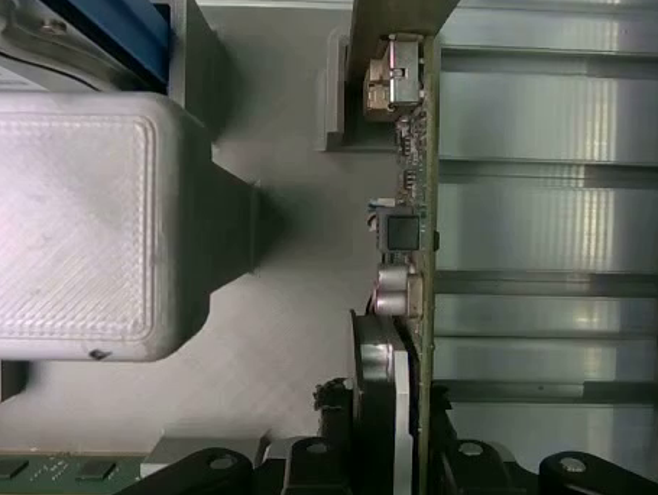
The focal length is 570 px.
Question: The gpu at (409, 248) is how far from the grey printed block at (39, 225), in inches? Use a full sentence.
Answer: The distance separating the grey printed block at (39, 225) and the gpu at (409, 248) is roughly 4 inches.

Question: What's the depth of the gpu at (409, 248) in this frame, in inches? Use a full sentence.
Answer: The depth of the gpu at (409, 248) is 5 inches.

Question: How much is the distance from the surface at (200, 116) to the surface at (326, 436), in inches? Reply in plain English.
Answer: Straight-line distance, the surface at (200, 116) to the surface at (326, 436): 4 inches.

Question: Compute the depth of the surface at (269, 199) in camera coordinates. Answer in inches. Use a full sentence.
Answer: The surface at (269, 199) sits 8 inches from the camera.

Question: Using depth, how far is the surface at (571, 416) from the surface at (395, 491), in inches? Use a full sentence.
Answer: The estimated distance from the surface at (395, 491) to the surface at (571, 416) is 4 inches.

Question: What's the range from the camera to the grey printed block at (39, 225), in inches? Use a full sentence.
Answer: From the viewpoint of this photo, the grey printed block at (39, 225) is 2 inches away.

Question: Is the surface at (200, 116) nearer to the camera than the surface at (51, 452), or the other way round? Use a full sentence.
Answer: Of the surface at (51, 452) and the surface at (200, 116), the shallower in depth is the surface at (200, 116).

Question: Tell me how far into the scene the surface at (33, 401) sits, measured from the camera. Answer in inches. Use a full sentence.
Answer: The image puts the surface at (33, 401) at a depth of 8 inches.

